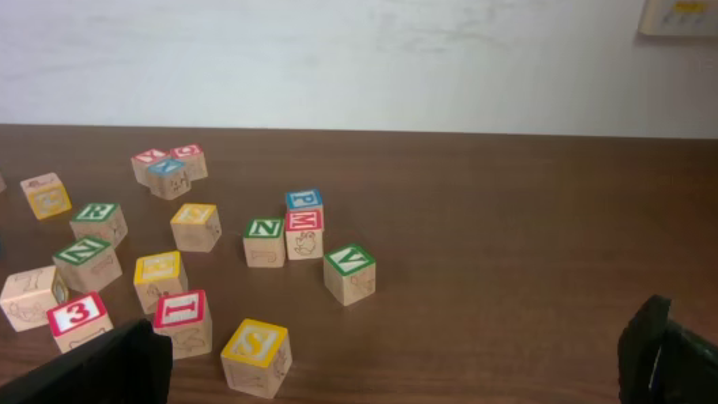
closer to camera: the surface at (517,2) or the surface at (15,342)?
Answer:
The surface at (517,2) and the surface at (15,342) differ in depth, and the closer of them is the surface at (15,342).
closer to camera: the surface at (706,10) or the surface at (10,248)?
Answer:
The surface at (706,10) and the surface at (10,248) differ in depth, and the closer of them is the surface at (10,248).
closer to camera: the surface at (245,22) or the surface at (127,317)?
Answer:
The surface at (245,22) and the surface at (127,317) differ in depth, and the closer of them is the surface at (127,317).
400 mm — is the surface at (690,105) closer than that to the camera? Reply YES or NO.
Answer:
NO
